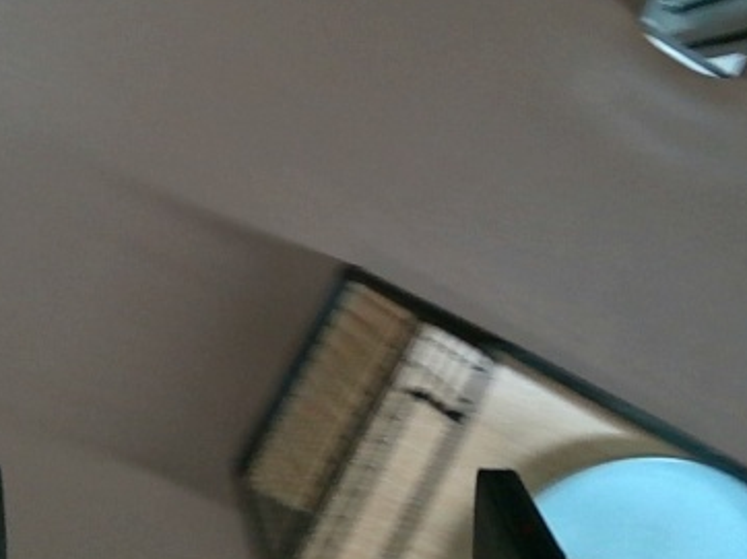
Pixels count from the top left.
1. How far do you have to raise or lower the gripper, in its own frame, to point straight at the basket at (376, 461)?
77 mm down
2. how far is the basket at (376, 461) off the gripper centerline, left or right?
52 mm right
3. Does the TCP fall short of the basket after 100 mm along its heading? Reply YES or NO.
YES
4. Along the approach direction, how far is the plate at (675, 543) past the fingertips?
228 mm
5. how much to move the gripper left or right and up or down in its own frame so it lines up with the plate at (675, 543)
206 mm right, then 127 mm down
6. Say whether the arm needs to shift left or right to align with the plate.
right
